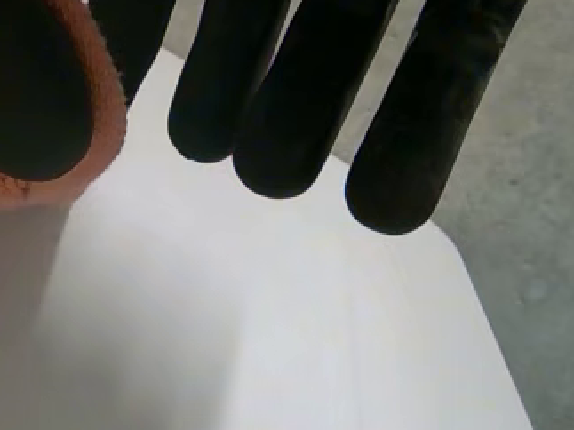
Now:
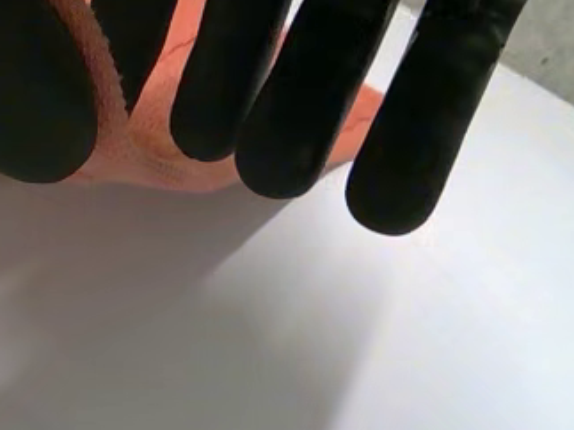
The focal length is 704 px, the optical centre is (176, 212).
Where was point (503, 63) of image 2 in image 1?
hidden
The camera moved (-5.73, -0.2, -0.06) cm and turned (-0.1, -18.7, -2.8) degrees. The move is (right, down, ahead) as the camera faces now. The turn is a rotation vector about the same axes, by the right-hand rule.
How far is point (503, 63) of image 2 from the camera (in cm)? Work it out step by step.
In image 1: hidden, so can't triangulate
Depth by eye ≈ 58.1 cm
